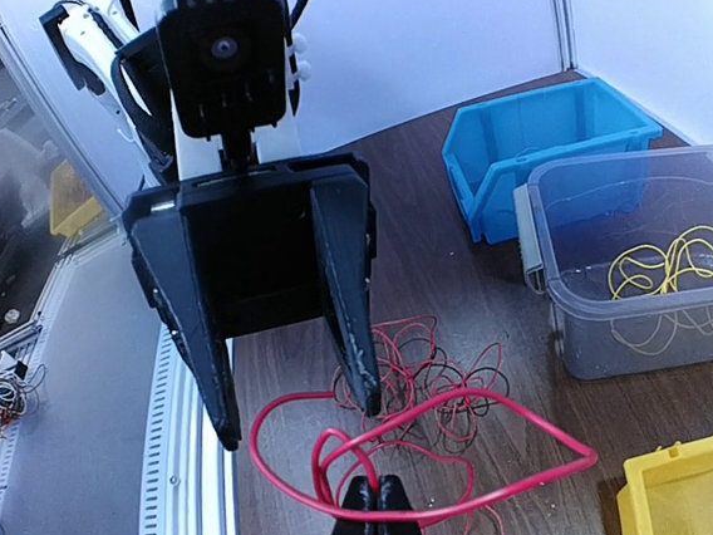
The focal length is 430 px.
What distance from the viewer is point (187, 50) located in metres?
0.103

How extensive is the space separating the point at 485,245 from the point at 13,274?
419.9cm

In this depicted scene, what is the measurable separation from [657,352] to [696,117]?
17.65 inches

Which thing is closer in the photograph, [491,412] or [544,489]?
[544,489]

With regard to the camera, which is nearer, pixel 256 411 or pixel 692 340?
pixel 692 340

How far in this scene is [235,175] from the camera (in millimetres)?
163

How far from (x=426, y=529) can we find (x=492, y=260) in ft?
0.967

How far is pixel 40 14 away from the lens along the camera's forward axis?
525 mm

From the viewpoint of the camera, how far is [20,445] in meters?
0.508

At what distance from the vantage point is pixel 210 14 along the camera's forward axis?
96 millimetres

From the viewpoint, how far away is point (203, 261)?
0.517 feet

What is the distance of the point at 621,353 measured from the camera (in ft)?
0.946

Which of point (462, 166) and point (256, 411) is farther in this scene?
point (462, 166)

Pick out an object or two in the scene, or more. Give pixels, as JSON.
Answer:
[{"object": "looped red cable", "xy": [475, 396]}, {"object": "clear tub", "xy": [550, 285]}]

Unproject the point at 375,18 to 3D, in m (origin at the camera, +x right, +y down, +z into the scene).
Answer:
(0.032, -0.440, 0.666)

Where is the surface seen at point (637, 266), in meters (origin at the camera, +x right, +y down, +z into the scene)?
(0.292, -0.001, 0.378)

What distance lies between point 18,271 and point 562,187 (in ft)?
14.185

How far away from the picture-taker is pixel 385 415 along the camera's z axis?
381 mm
